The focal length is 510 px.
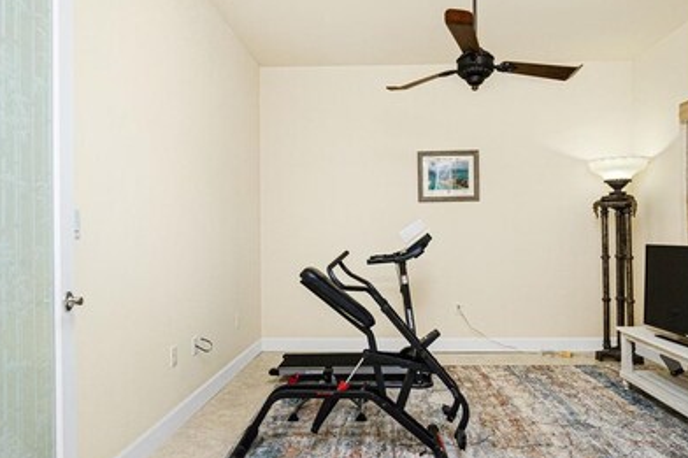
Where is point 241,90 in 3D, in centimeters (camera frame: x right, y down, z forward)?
(-86, -117, 440)

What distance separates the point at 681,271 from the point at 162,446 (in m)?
3.20

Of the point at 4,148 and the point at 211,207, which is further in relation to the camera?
the point at 211,207

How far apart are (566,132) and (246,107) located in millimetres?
2948

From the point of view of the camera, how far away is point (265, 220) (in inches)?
196

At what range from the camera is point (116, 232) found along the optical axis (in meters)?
2.38

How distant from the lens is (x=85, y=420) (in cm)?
208

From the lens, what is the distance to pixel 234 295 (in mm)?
4087

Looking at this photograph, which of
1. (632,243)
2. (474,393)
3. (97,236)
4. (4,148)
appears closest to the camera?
(4,148)

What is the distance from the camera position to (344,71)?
492 cm

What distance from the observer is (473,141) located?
4791 millimetres

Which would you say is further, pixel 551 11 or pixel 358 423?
pixel 551 11

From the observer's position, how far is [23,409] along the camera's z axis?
141 centimetres

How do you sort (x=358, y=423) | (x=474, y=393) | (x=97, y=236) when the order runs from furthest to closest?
(x=474, y=393) > (x=358, y=423) > (x=97, y=236)

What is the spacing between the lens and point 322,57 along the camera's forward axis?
184 inches

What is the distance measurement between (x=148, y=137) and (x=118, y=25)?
540mm

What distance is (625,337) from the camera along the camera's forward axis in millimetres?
3439

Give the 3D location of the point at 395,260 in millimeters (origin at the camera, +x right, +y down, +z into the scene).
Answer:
(302, 183, 2911)

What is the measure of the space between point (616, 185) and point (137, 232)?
12.3 feet

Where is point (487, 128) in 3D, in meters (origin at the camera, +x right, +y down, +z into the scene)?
(1.36, -0.94, 4.78)

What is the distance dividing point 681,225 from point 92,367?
4118mm

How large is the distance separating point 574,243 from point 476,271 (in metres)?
0.96
